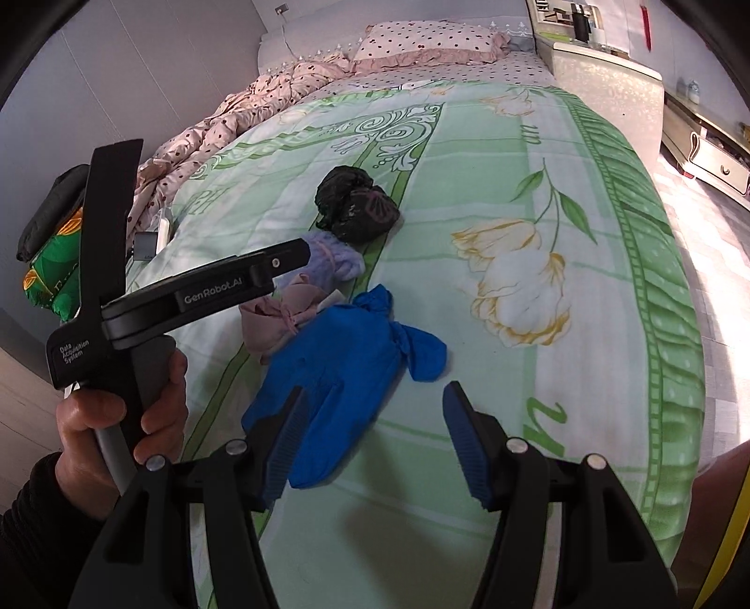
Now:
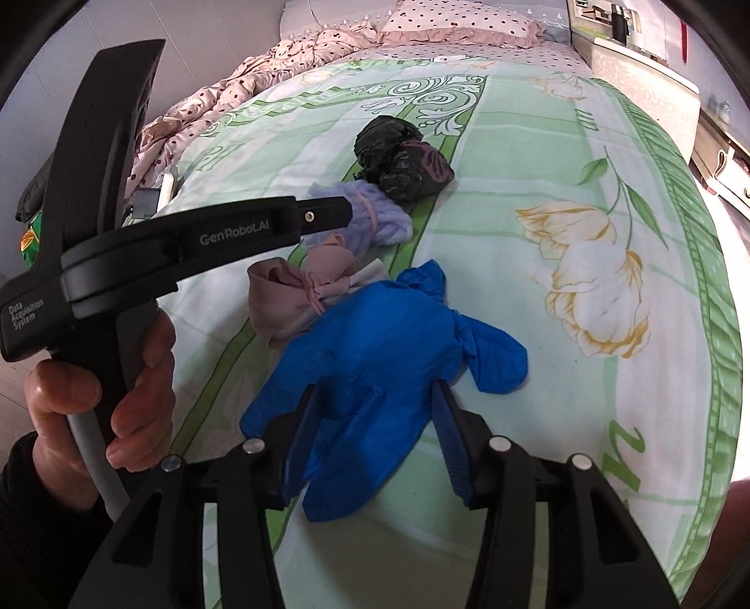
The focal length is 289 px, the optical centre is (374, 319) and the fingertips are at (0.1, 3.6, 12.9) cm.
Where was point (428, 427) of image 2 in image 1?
[376, 410]
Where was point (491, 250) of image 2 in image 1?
[429, 271]
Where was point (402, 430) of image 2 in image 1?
[357, 413]
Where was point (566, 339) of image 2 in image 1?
[487, 335]
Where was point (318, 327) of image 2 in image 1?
[294, 345]
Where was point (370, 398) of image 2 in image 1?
[331, 392]
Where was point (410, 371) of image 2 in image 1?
[359, 370]
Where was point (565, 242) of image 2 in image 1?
[490, 256]
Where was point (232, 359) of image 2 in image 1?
[232, 375]
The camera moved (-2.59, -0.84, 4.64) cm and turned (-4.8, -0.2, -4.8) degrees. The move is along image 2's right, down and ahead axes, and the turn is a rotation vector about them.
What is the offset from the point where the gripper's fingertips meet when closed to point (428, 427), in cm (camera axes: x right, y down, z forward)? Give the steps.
Match in image 1: (376, 410)
Lens distortion: small
Corrected for the turn = (376, 410) rotated by (4.8, 0.2, 4.8) degrees = (370, 384)
Parallax in x = 370 - 428 = -58 px
Pixels from centre = 370 - 374 = -4 px
Depth = (focal length × move right - pixels from centre × move ahead) / parallax = (289 × (-2.59) - (-4) × 4.64) / (-58) = (-748.51 - (-18.56)) / (-58) = -729.95 / (-58) = 12.6 cm
Right of the camera ≈ 2.5 cm
Down from the camera ≈ 5.0 cm
From the fingertips = (right, down, depth) - fingertips = (2.5, 5.0, 12.6) - (0.1, 3.6, 12.9) = (2.4, 1.4, -0.3) cm
Would the fingertips close on that exact spot? maybe
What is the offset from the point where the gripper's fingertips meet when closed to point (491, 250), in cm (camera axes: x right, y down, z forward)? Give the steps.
Match in image 1: (429, 271)
Lens distortion: too large to triangulate
Depth ≈ 16.1 cm
Right of the camera ≈ 7.0 cm
Down from the camera ≈ -4.2 cm
From the fingertips = (right, down, depth) - fingertips = (7.0, -4.2, 16.1) - (0.1, 3.6, 12.9) = (6.9, -7.8, 3.2) cm
Would the fingertips close on that exact spot? no
